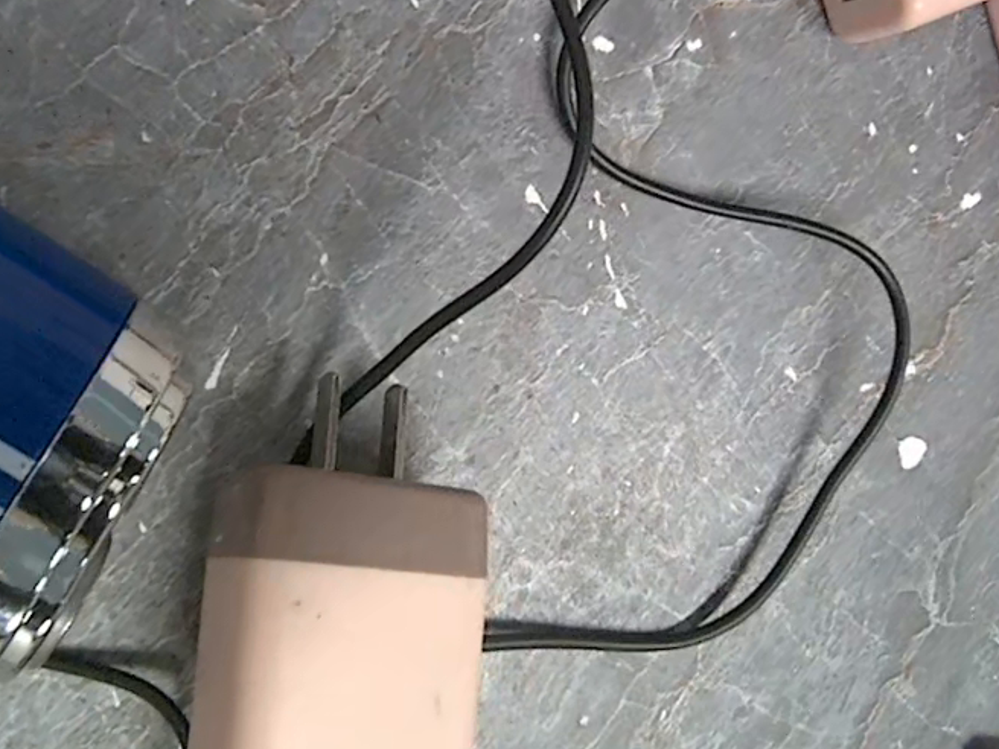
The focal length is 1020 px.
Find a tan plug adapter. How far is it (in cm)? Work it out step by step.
Pixel: (346, 599)
Edge pixels: (204, 591), (485, 617)
Apparent size = √((485 - 204)² + (617 - 591)²) = 282 px
Actual size ≈ 4.2 cm
Distance = focal length · actual size / apparent size = 1020 · 4.2 / 282 = 15.2 cm
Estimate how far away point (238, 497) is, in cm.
15.4
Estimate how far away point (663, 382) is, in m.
0.21
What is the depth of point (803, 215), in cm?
21.8
